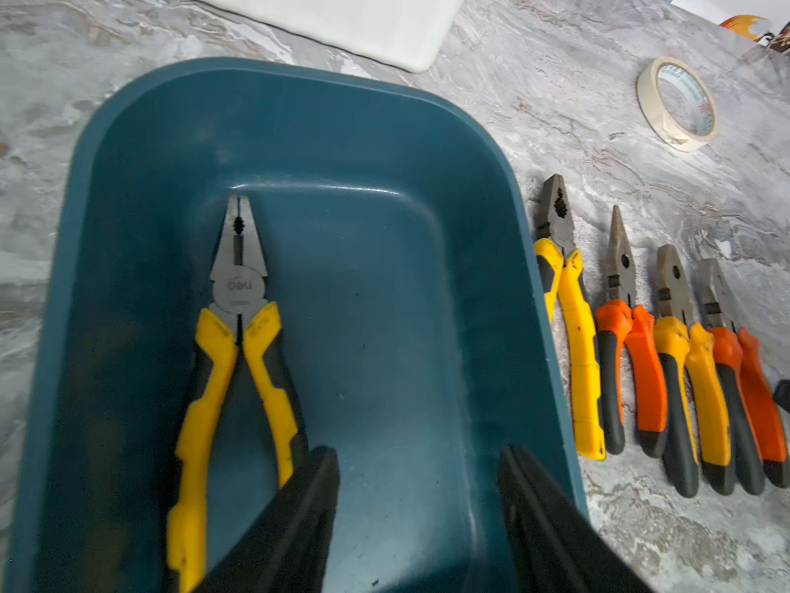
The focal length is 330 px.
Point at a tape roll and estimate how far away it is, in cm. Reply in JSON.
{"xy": [668, 68], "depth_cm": 34.6}
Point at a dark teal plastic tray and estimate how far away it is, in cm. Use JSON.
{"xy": [375, 178], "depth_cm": 19.1}
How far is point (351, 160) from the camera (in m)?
0.18
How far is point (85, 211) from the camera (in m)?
0.10
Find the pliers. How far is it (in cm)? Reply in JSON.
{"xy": [559, 256], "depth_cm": 21.9}
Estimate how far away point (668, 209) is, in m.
0.30
